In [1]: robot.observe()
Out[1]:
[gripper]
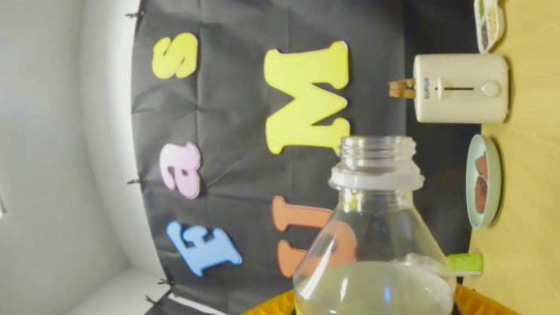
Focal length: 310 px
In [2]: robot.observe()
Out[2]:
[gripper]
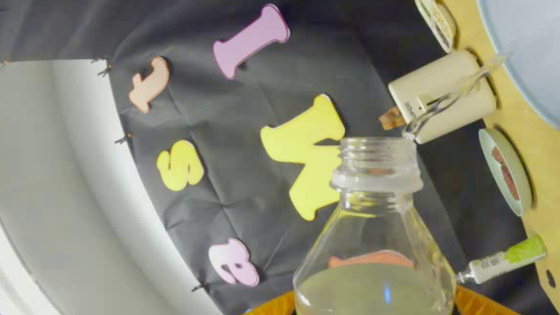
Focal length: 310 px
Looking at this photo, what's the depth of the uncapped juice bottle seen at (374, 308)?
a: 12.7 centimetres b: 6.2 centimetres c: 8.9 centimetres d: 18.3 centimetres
c
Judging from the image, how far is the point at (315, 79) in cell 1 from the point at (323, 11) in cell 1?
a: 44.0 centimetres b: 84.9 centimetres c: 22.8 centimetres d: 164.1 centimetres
c
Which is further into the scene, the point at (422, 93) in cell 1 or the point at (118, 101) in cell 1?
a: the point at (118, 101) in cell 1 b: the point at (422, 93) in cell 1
a
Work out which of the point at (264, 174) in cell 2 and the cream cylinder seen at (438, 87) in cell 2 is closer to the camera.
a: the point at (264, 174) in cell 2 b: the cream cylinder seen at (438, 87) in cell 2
b
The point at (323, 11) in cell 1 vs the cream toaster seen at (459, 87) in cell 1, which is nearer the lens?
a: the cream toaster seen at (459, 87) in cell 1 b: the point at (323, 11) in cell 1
a
